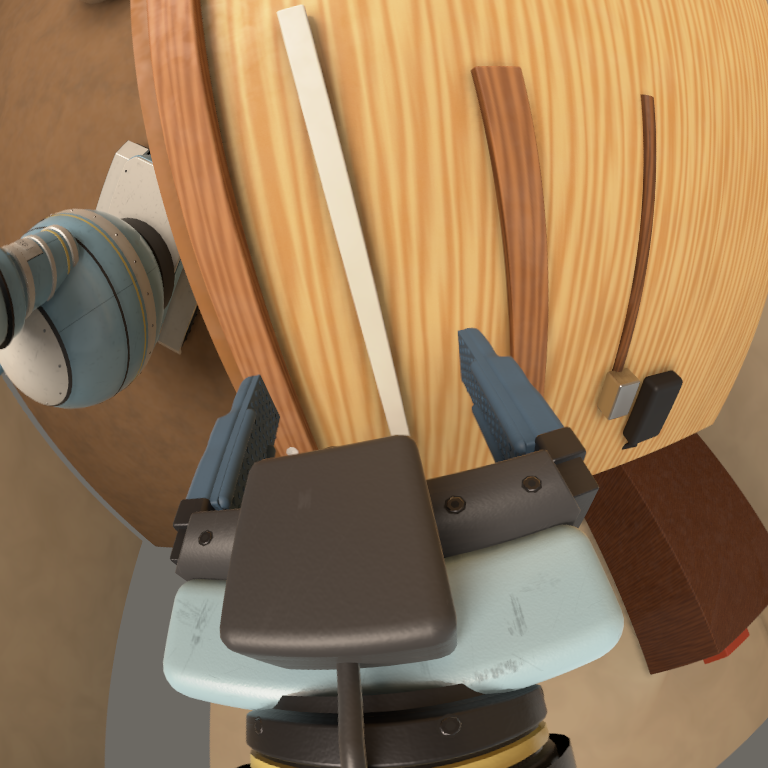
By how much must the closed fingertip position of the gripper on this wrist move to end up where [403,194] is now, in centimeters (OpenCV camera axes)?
(3.3, -21.6, 18.1)

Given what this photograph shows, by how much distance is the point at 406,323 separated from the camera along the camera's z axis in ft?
1.447

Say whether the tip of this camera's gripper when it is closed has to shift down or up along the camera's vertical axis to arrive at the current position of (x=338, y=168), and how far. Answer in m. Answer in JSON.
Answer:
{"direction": "up", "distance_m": 0.222}

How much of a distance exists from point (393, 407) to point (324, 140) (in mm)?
370

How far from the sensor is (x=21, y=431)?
4.092 ft

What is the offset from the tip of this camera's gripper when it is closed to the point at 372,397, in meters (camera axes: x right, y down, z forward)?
(-0.008, 0.025, 0.353)

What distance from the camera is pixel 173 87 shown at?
198mm

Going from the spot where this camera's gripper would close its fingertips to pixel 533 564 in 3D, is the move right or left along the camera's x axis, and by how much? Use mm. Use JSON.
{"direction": "right", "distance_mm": 38}

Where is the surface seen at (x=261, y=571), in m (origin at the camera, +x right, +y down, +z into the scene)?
(-0.017, 0.026, 0.038)

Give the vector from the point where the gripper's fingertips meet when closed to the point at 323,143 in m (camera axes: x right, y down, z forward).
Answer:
(-0.052, -0.245, 0.117)

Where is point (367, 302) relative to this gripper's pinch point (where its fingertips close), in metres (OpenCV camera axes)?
(-0.010, -0.095, 0.233)

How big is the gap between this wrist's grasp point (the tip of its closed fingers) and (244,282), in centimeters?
27.3

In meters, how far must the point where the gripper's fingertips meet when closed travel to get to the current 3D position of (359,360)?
0.313

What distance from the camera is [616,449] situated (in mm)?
698

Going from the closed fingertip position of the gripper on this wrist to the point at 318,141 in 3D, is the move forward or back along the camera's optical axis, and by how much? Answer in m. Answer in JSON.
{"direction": "forward", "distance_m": 0.115}

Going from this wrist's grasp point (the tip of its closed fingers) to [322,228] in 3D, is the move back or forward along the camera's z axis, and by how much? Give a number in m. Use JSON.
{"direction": "forward", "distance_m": 0.196}

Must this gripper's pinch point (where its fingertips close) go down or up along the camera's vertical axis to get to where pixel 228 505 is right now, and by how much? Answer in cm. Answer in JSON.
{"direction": "down", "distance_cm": 4.3}

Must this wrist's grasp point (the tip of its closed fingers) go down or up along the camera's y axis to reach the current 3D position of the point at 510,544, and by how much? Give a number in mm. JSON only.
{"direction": "down", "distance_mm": 35}
